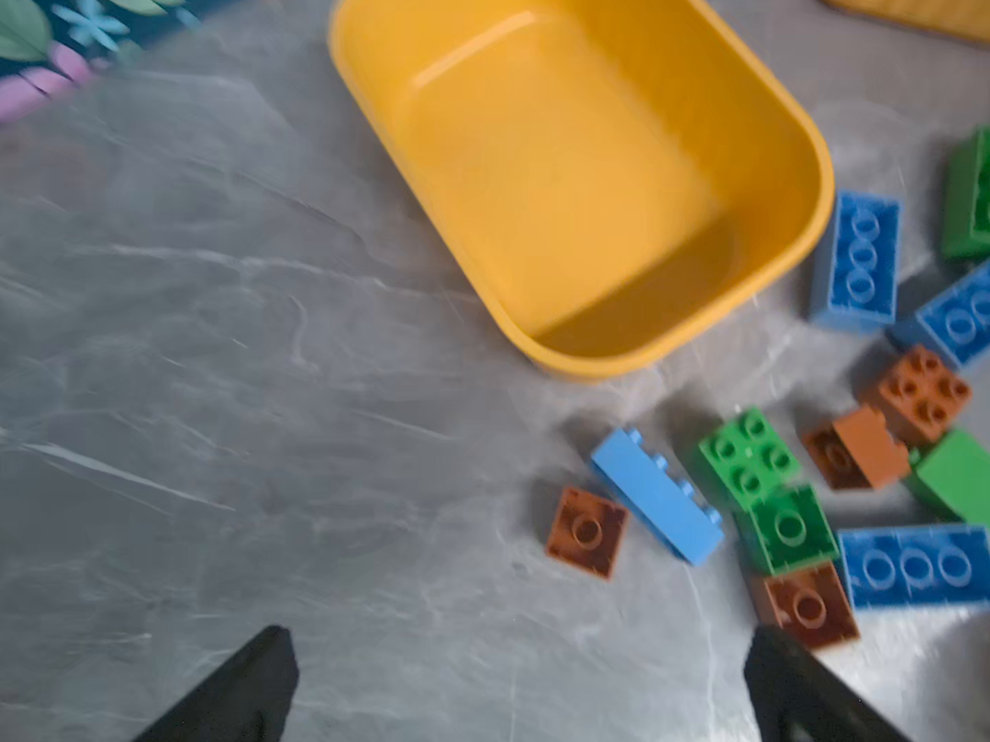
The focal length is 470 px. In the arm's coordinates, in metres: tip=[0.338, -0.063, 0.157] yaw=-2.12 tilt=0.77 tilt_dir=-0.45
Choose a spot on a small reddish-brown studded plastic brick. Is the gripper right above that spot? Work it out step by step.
Small reddish-brown studded plastic brick: pixel (590, 520)
Going straight down, the gripper lands at: (551, 587)
Gap right in the image ≈ 0.020 m
Gap up in the image ≈ 0.030 m
Image right, in the arm's axes = (cos(yaw), sin(yaw)) = (cos(-2.12), sin(-2.12)) = (-0.522, -0.853)
Image up, in the arm's axes = (-sin(yaw), cos(yaw)) = (0.853, -0.522)
Move = gap right × image right + gap up × image up = 0.020 × (-0.522, -0.853) + 0.030 × (0.853, -0.522) = (0.015, -0.033) m
Goal = tip + move = (0.338, -0.063) + (0.015, -0.033) = (0.353, -0.096) m
Length of the move = √(0.015² + (-0.033)²) = 0.036 m
Lined up (within 0.02 m)? 0.036 ≥ 0.02, so no
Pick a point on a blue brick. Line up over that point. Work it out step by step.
Blue brick: pixel (660, 500)
Going straight down, the gripper lands at: (551, 587)
Gap right in the image ≈ 0.050 m
Gap up in the image ≈ 0.037 m
Image right, in the arm's axes = (cos(yaw), sin(yaw)) = (cos(-2.12), sin(-2.12)) = (-0.522, -0.853)
Image up, in the arm's axes = (-sin(yaw), cos(yaw)) = (0.853, -0.522)
Move = gap right × image right + gap up × image up = 0.050 × (-0.522, -0.853) + 0.037 × (0.853, -0.522) = (0.005, -0.062) m
Goal = tip + move = (0.338, -0.063) + (0.005, -0.062) = (0.343, -0.125) m
Length of the move = √(0.005² + (-0.062)²) = 0.062 m
Lined up to begin with (within 0.02 m)? 0.062 ≥ 0.02, so no
